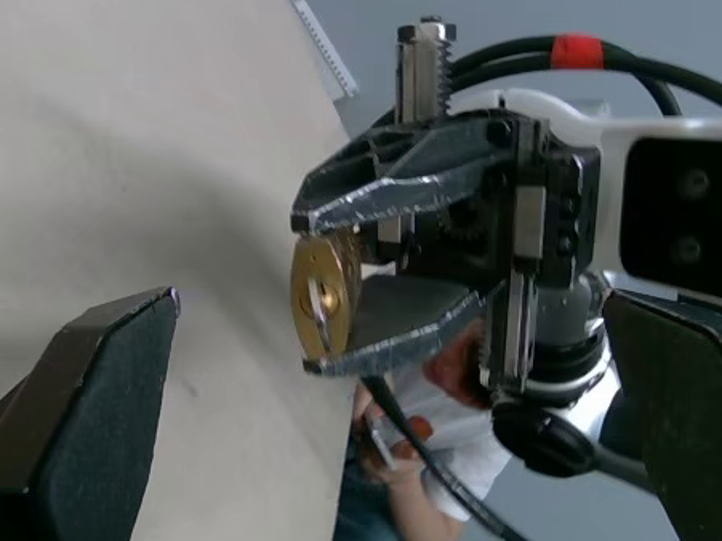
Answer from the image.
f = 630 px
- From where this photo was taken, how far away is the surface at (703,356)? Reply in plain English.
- In this image, the depth of the surface at (703,356) is roughly 0.080 metres.
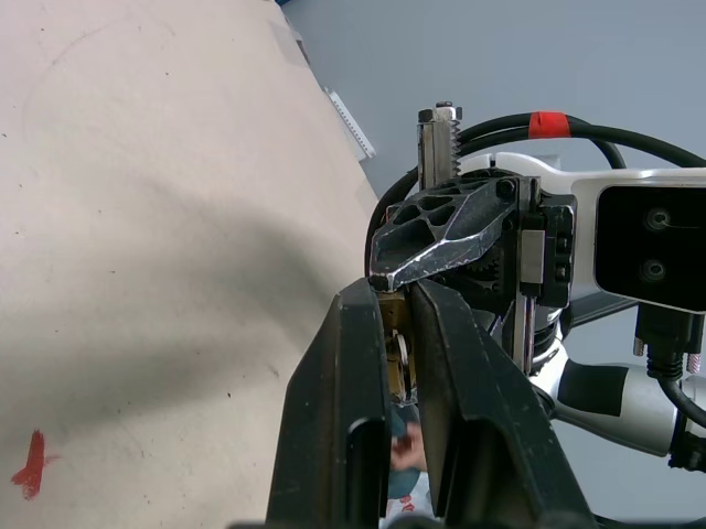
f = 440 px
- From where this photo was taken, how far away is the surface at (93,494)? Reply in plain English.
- In this image, the depth of the surface at (93,494) is roughly 0.120 metres.
